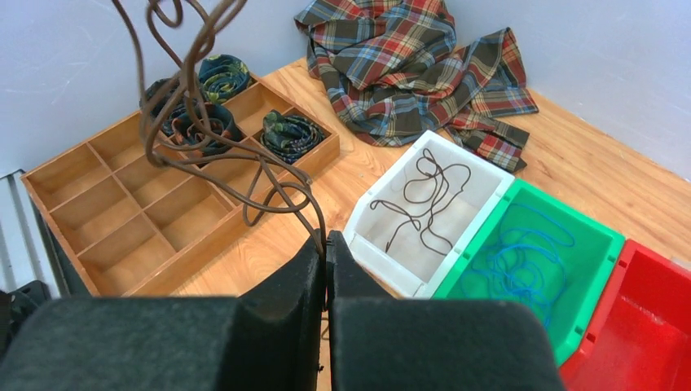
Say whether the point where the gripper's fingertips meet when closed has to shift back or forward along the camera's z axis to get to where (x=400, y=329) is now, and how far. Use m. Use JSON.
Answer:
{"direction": "back", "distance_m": 0.117}

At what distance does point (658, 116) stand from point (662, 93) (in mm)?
34

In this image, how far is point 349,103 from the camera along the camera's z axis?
545mm

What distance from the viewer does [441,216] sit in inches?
18.21

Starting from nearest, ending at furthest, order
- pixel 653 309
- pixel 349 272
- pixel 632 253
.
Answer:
pixel 349 272 < pixel 632 253 < pixel 653 309

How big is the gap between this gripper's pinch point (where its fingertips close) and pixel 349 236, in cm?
25.5

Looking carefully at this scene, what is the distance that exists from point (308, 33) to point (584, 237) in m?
0.56

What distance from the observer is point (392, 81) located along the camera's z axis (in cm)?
56.5

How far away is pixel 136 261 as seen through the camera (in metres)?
0.44

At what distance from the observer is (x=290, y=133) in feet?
1.56

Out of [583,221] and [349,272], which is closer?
[349,272]

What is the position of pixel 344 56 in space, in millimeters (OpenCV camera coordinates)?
(3, -233, 594)

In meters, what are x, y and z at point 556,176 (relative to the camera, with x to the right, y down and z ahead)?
(0.306, -0.025, 0.497)

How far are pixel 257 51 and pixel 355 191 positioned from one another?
35.2 centimetres

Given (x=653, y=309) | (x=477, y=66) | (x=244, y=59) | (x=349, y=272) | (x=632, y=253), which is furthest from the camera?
(x=244, y=59)

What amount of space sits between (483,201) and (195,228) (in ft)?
1.24

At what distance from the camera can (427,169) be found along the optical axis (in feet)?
1.51

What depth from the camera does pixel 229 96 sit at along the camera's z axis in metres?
0.54

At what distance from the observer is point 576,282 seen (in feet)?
1.21

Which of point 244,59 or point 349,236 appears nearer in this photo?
point 349,236

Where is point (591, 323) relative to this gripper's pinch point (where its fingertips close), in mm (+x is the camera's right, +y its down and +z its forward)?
(228, 97, 160)

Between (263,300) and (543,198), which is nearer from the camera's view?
(263,300)

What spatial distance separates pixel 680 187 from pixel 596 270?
0.893 ft

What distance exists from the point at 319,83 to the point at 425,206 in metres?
0.30

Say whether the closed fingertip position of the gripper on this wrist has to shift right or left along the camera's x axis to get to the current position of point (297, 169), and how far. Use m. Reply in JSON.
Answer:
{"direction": "left", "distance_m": 0.053}

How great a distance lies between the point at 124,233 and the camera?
1.388 ft

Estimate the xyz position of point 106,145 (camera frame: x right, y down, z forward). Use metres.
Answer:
(-0.347, -0.071, 0.511)
